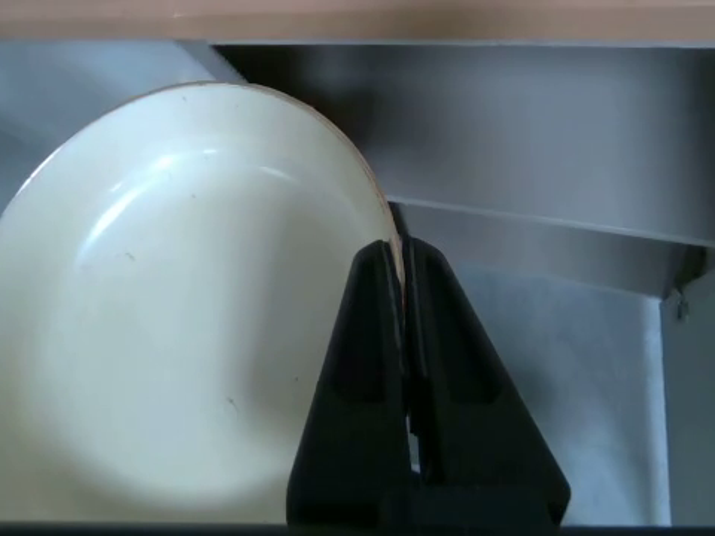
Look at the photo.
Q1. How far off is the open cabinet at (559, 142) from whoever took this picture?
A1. 50.6 cm

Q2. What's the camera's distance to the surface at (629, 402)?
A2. 78.3 cm

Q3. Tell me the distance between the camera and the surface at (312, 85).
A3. 62.6 cm

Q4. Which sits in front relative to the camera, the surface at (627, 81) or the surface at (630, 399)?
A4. the surface at (627, 81)

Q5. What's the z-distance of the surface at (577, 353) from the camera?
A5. 82.6 cm

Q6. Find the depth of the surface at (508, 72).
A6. 53.9 cm

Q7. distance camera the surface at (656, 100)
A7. 47.8 cm

